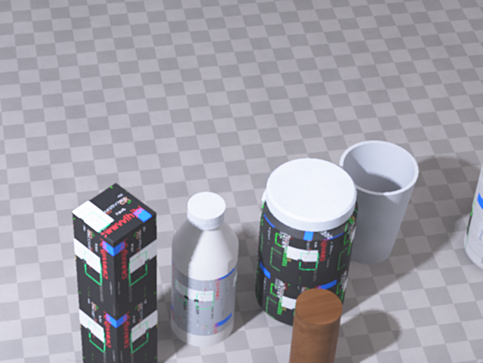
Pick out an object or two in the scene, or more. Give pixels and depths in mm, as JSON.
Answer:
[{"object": "cylinder", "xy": [315, 327], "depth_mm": 1009}, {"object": "jar", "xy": [304, 234], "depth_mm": 1022}]

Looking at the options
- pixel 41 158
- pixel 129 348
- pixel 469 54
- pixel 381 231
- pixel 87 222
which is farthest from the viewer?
pixel 469 54

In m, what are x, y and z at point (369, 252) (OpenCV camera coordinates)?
(0.117, 0.065, 1.149)

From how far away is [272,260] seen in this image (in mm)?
1057

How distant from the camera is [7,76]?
1.334m

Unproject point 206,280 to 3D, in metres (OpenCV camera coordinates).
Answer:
(-0.029, 0.081, 1.026)

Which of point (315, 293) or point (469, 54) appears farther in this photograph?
point (469, 54)

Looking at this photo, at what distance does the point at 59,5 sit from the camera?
1426 mm

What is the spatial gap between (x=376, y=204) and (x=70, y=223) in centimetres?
29.4

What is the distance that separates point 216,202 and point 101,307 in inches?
4.87

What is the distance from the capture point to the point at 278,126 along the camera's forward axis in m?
1.295

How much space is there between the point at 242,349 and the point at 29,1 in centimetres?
54.7

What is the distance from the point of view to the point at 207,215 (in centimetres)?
99.6

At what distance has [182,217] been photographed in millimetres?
1196

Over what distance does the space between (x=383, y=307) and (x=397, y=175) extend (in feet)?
0.394

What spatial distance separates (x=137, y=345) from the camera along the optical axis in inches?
40.22

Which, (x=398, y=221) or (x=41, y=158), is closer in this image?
(x=398, y=221)

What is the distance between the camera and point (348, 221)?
1034 millimetres
